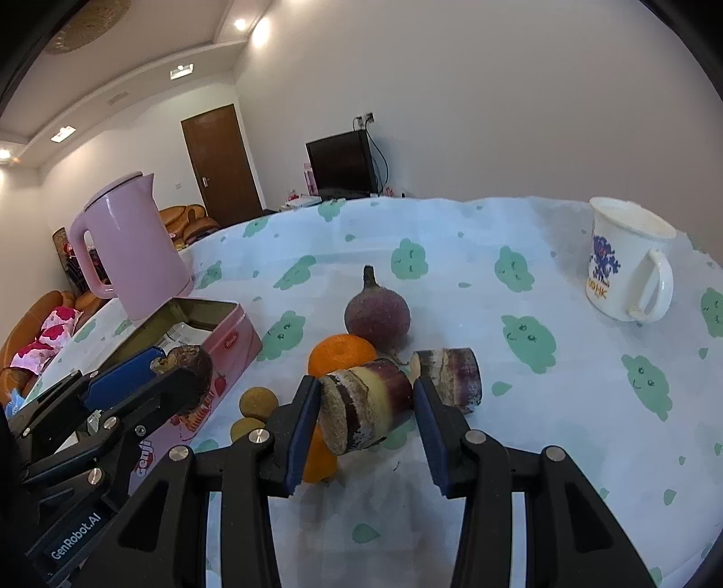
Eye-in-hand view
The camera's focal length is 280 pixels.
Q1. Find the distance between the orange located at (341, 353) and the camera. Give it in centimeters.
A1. around 17.4 centimetres

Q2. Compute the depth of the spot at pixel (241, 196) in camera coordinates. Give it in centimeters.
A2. around 376.0 centimetres

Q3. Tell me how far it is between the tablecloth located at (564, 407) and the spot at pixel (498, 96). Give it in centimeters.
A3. around 128.5 centimetres

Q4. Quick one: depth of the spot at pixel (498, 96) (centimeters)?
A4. around 82.2 centimetres

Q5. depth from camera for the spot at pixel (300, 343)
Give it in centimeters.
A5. around 24.1 centimetres

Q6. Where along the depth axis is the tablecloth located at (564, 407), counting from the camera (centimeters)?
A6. around 13.8 centimetres

